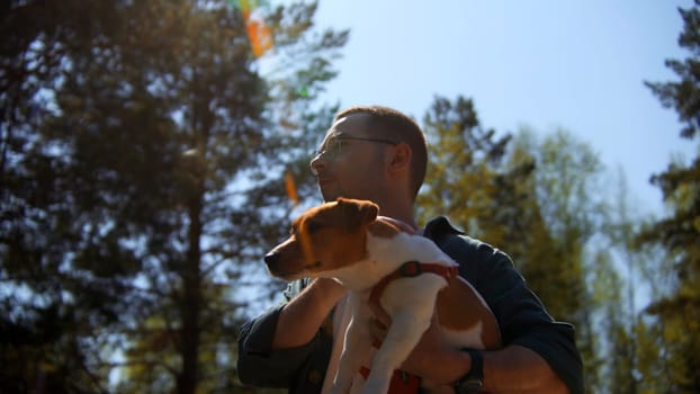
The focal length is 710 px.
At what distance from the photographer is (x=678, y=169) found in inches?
781

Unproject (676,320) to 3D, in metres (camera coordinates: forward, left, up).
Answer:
(20.02, -9.15, -3.45)

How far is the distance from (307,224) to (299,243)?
3.0 inches

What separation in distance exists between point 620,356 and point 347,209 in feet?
96.2

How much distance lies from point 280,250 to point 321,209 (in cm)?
21

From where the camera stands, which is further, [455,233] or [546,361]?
[455,233]

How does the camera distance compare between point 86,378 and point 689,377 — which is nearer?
point 86,378

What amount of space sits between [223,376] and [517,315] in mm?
16679

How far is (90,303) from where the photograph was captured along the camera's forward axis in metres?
15.3

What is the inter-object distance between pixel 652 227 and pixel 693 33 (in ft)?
17.5

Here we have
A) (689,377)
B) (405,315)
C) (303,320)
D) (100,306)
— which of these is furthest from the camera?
(689,377)

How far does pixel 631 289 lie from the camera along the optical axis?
31.7 meters

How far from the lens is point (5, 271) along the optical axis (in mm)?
15172

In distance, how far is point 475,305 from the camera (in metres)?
2.64

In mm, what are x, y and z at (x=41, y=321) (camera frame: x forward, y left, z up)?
(14578, 6301, -2536)

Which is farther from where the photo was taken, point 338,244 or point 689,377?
point 689,377

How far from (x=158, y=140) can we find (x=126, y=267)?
3095 millimetres

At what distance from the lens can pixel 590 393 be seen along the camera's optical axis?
2627cm

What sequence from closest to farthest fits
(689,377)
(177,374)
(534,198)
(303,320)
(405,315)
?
(405,315) → (303,320) → (177,374) → (689,377) → (534,198)

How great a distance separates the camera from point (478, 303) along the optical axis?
2.67 metres

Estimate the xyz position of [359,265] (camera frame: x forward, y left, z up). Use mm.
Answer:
(2568, -34, -245)

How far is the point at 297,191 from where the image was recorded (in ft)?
59.9

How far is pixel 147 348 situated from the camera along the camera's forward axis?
18641mm
